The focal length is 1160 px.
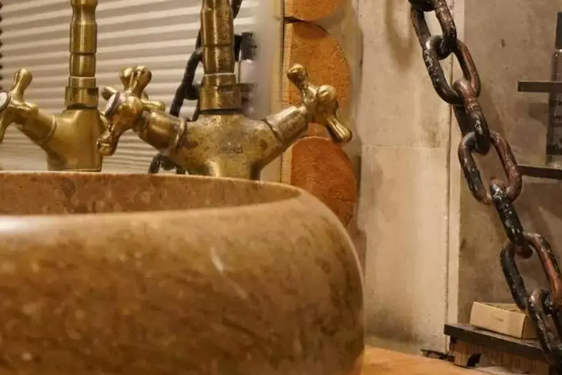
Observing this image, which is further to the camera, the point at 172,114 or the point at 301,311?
the point at 172,114

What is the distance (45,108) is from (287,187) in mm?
693

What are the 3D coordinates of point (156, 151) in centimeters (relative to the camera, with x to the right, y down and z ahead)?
(-14, -4, 129)

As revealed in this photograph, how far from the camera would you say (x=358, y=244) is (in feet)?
4.12

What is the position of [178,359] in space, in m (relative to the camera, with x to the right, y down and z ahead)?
(-0.05, 0.08, 0.52)

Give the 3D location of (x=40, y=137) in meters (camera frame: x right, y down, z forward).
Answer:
(-0.20, -0.04, 0.95)

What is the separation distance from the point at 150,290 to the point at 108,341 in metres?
0.03

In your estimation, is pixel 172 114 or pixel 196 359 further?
pixel 172 114

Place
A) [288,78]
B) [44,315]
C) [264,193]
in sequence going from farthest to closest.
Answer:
[288,78] → [264,193] → [44,315]

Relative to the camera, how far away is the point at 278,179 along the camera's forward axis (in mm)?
1221

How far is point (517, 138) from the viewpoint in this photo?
1.20 metres

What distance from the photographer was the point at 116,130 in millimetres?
944

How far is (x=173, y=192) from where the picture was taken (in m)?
0.84

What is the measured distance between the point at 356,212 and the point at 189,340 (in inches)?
29.4

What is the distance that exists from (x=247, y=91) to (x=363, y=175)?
0.15 metres

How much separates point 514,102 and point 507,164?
19cm

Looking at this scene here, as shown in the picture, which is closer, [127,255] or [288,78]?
[127,255]

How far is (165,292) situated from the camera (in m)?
0.52

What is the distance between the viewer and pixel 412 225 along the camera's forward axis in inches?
47.4

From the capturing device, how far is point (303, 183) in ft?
3.98

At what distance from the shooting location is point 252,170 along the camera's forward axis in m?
1.00

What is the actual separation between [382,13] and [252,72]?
148 mm

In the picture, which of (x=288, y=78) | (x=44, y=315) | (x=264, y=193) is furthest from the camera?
(x=288, y=78)
